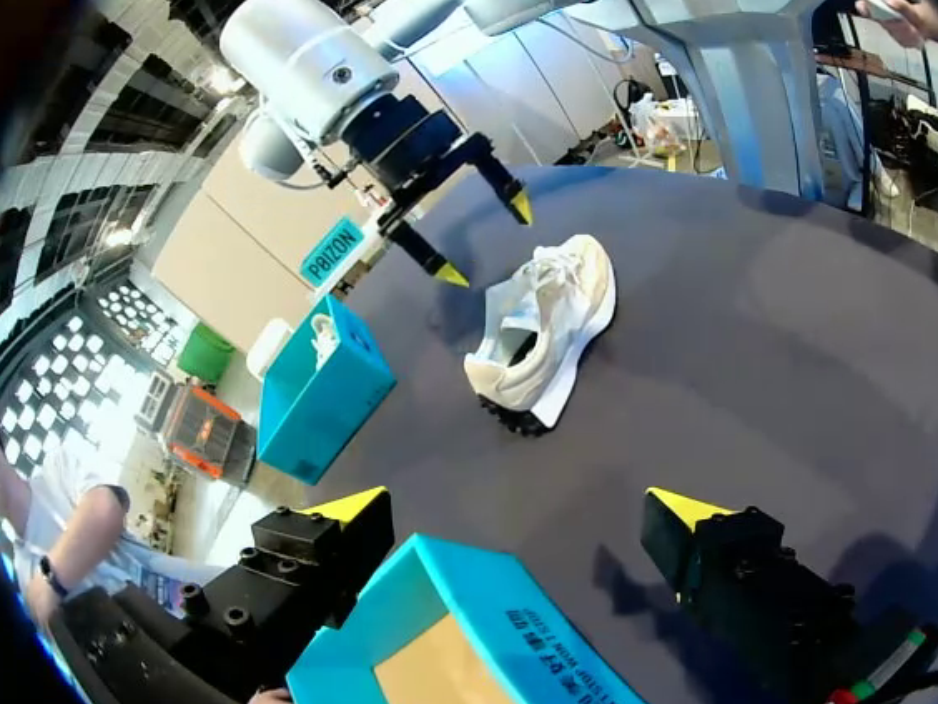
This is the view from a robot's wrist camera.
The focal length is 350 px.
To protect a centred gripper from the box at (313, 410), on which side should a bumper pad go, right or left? left
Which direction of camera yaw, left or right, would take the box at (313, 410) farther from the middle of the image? right
